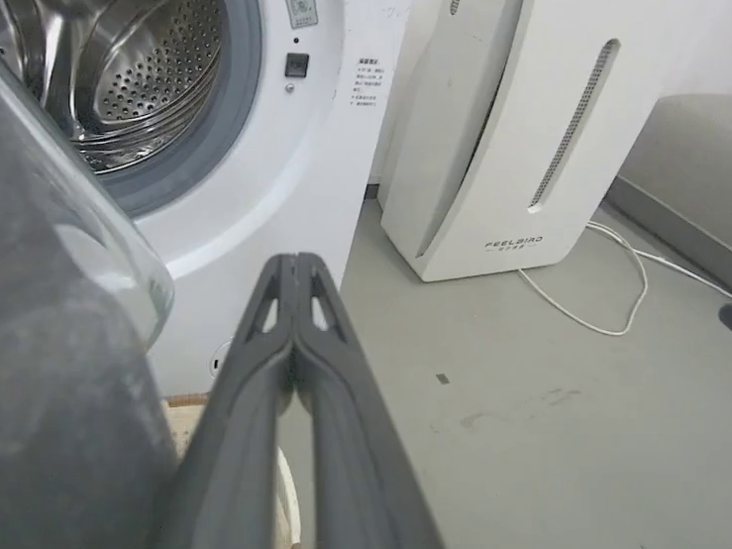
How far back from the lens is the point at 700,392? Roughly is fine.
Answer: 94 centimeters.
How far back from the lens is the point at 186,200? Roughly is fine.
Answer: 47 centimeters.
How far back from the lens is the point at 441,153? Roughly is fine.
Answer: 88 centimeters.
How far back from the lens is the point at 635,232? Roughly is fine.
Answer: 137 centimeters.
